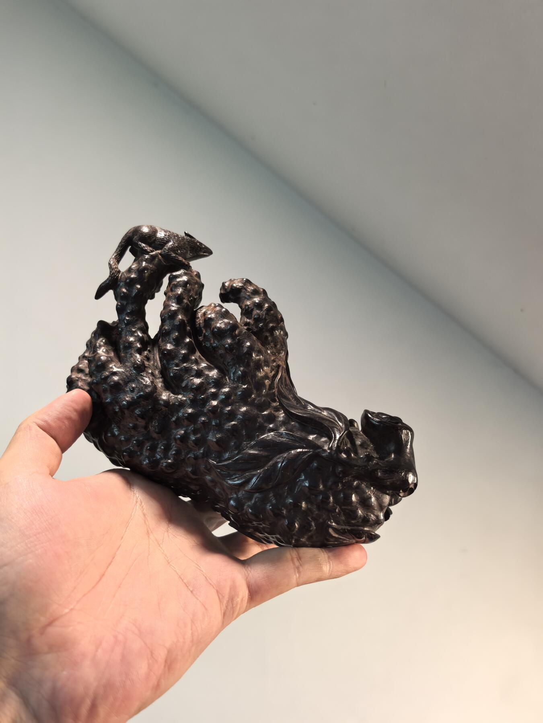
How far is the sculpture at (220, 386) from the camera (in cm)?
28.0
